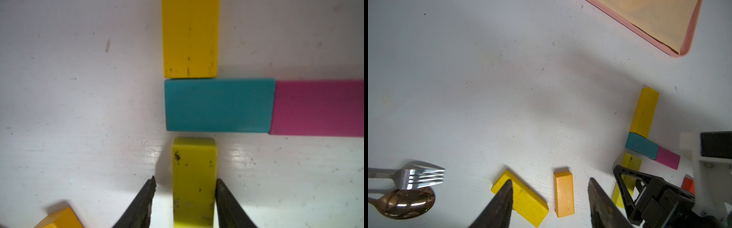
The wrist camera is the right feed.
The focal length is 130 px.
> Give the depth of the amber block at pixel column 564, row 194 relative to the camera. (in meters)
0.204 m
> More than 0.072 m between the camera and the spot at column 413, row 55?
yep
> Estimate how far from the lens the brown spoon at pixel column 408, row 203 is. (in meters)
0.168 m
> Which has the larger depth value, the spot at column 670, row 88 or the flat yellow block at pixel column 521, row 199?
the spot at column 670, row 88
> how far away is the fork at pixel column 423, row 176 from the camera in this shot
(in meters)
0.173 m
> Distance from the brown spoon at pixel column 408, row 203 to the spot at column 427, row 48 in meters?
0.200 m
> In terms of distance from the camera, does the spot at column 446, row 59 exceed the spot at column 660, row 167?
nope
